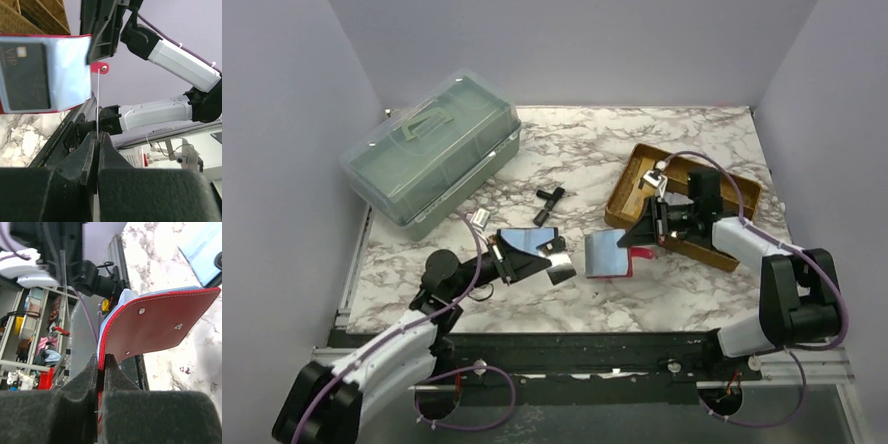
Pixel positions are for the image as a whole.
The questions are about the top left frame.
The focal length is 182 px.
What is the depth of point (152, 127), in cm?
87.5
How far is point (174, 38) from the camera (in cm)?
68.2
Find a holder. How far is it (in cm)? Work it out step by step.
Pixel: (36, 74)
Edges: (35, 35), (35, 112)
Apparent span = 112 - 35 = 77 px
Actual span ≈ 9.7 cm
Distance = focal length * actual span / apparent span = 182 * 9.7 / 77 = 22.9 cm
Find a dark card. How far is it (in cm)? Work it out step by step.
Pixel: (22, 76)
Edges: (21, 42), (26, 110)
Apparent span = sqrt((26 - 21)^2 + (110 - 42)^2) = 68 px
Actual span ≈ 8.4 cm
Distance = focal length * actual span / apparent span = 182 * 8.4 / 68 = 22.5 cm
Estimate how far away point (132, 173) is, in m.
0.033
